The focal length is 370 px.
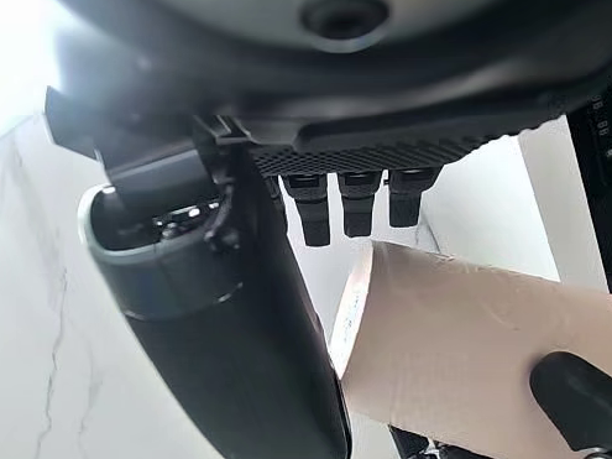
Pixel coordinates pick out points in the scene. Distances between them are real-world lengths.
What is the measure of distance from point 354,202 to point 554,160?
0.240 m

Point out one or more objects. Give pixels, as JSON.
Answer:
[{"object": "cup", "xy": [470, 354]}]

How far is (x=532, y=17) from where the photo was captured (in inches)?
1.79

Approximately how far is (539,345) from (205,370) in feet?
0.416

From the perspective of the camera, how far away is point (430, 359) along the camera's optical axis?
13.6cm

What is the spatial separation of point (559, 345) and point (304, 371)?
11.5 cm

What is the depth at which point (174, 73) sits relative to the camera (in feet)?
0.161

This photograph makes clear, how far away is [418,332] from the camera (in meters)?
0.137

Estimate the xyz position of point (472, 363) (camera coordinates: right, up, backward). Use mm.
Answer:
(62, -50, -135)

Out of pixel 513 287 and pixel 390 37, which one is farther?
pixel 513 287

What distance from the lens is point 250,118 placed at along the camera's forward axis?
0.179 feet

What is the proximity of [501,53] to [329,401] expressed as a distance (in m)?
0.067

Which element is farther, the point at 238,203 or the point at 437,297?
the point at 437,297

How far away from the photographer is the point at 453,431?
138 mm

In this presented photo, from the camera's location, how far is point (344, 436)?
8.2 centimetres

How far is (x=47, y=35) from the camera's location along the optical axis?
4.4 cm

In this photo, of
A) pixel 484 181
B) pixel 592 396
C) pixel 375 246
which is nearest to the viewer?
pixel 592 396

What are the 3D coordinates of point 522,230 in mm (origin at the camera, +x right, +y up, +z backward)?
(225, -2, -389)
